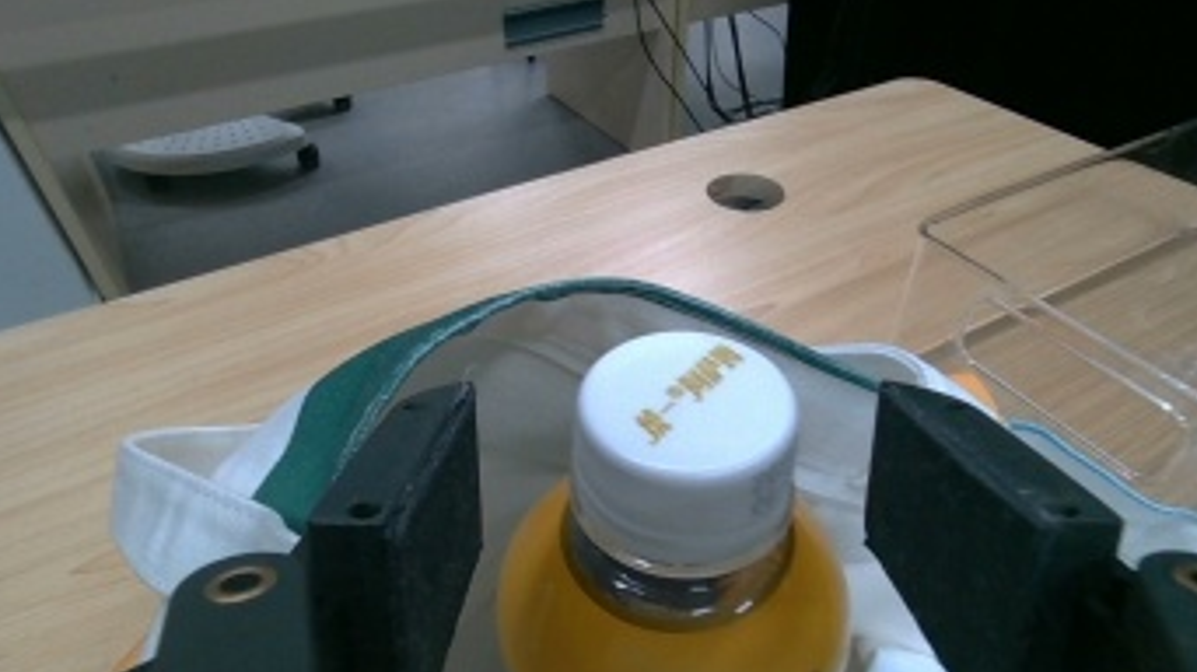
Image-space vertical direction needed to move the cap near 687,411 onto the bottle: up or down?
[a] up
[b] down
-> b
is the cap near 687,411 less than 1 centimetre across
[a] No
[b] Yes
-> a
